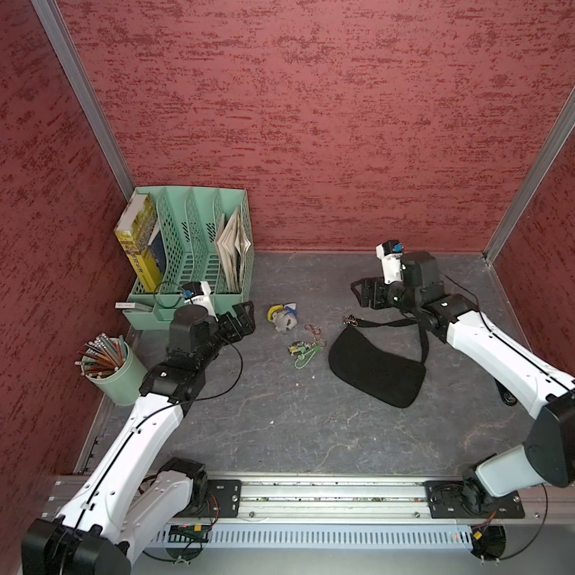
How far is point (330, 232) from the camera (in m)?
1.201
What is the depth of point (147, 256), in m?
1.012
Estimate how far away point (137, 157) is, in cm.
98.7
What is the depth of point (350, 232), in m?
1.205
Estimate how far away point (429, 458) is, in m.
0.817
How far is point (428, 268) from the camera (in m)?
0.624
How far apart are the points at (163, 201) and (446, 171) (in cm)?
83.7
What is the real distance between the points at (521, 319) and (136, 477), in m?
1.118
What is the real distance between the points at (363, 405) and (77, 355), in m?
0.696
